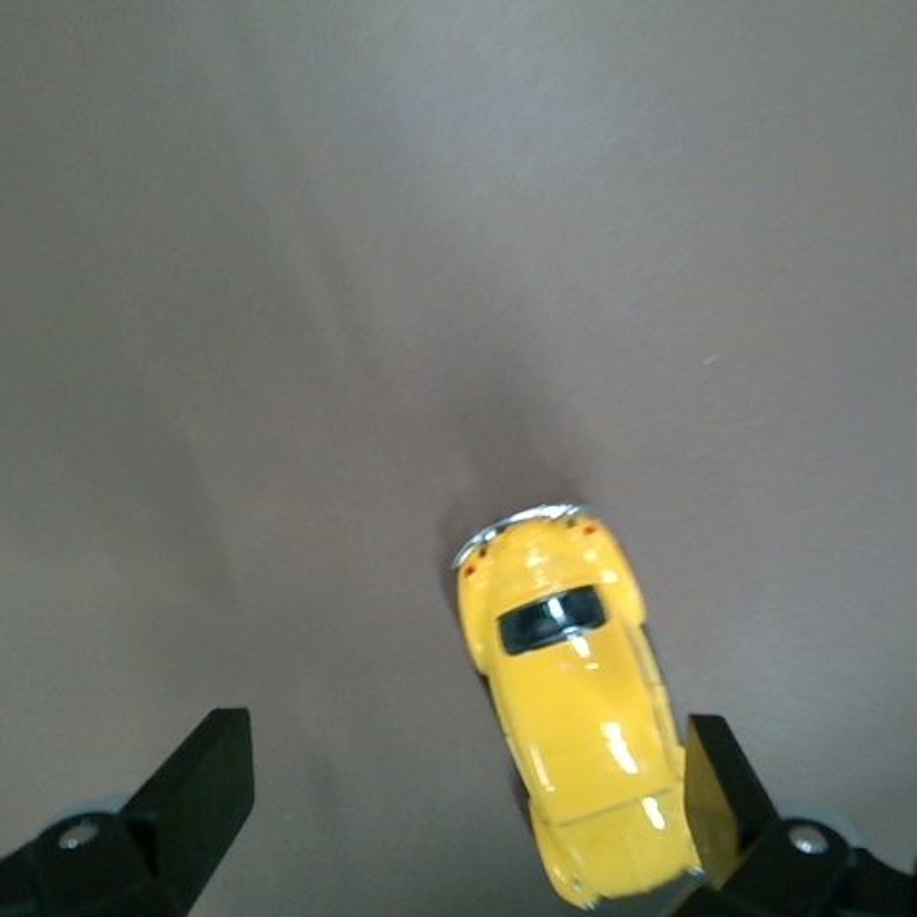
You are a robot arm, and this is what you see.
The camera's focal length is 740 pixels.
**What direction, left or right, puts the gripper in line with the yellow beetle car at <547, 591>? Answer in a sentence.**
In this image, the yellow beetle car at <547, 591> sits on the gripper's right.

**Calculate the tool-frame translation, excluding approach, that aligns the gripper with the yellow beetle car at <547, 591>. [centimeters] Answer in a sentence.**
The in-plane displacement from the gripper axis to the yellow beetle car at <547, 591> amounts to 1.6 cm to the right and 2.7 cm up.

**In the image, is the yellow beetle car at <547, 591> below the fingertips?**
No.

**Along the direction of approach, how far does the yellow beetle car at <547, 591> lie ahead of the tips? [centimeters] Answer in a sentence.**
The yellow beetle car at <547, 591> lies ahead of the gripper tips, along the gripper axis, by 1.5 cm.

